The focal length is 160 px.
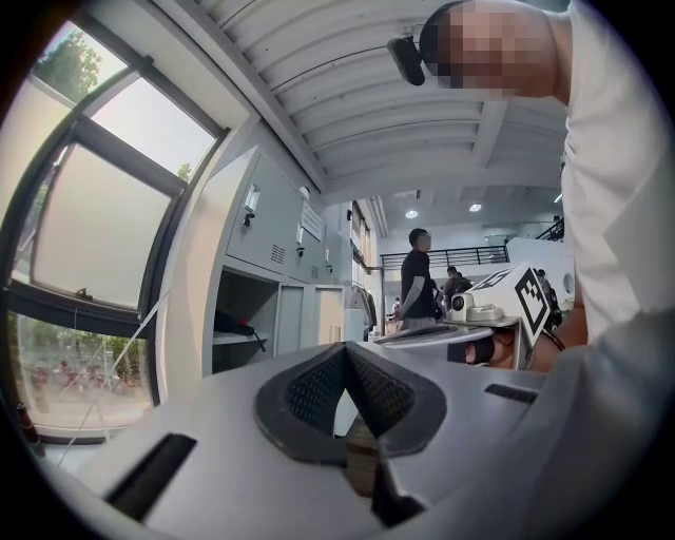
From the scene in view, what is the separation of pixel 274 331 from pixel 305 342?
128 millimetres

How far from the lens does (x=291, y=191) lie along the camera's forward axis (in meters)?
0.73

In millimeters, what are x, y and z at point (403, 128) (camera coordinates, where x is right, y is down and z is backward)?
(660, -1436, -1256)

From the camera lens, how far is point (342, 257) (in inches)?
52.45

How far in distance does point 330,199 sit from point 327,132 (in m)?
0.89

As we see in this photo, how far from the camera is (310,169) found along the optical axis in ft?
5.56

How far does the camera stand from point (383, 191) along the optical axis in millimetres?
1876

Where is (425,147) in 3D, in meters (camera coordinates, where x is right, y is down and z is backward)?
(0.988, -1.381, -1.429)

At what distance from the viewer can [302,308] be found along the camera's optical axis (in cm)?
60.6

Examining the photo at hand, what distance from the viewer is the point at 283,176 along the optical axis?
665 mm

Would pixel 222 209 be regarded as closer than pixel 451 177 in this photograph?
Yes

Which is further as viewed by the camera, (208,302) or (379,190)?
(379,190)

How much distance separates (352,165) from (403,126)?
77.0 centimetres

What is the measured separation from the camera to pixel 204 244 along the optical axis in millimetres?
439

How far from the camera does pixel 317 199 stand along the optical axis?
2.07 metres

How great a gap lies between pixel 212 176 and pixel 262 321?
2.869 ft
